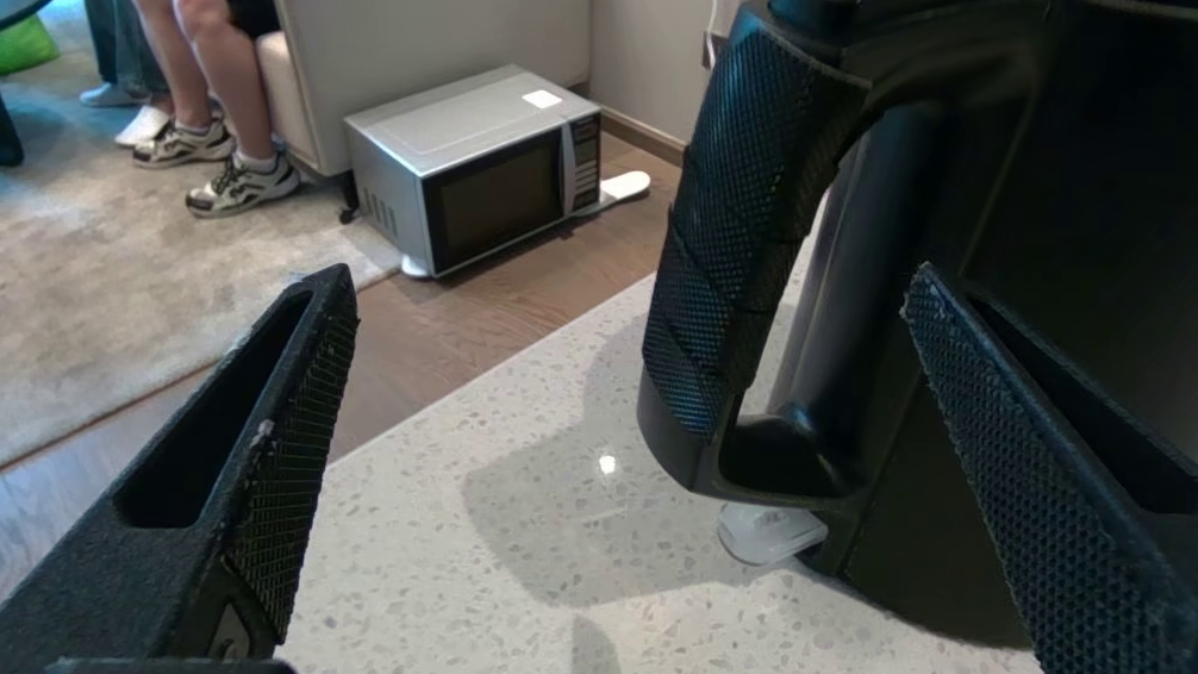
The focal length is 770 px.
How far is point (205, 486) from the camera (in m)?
0.08
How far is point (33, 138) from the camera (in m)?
2.16
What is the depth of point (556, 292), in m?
1.60
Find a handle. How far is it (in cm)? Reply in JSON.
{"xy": [869, 38], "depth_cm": 12.4}
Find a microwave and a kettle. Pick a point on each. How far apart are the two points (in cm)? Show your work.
Microwave: at (473, 154), depth ≈ 153.6 cm
Kettle: at (1028, 74), depth ≈ 13.8 cm
Gap in the image plane ≈ 40.5 cm
Depth gap = 153.6 − 13.8 = 139.8 cm
Total distance = √(gap in the image plane² + depth gap²) = √(40.5² + 139.8²) = 145.5 cm
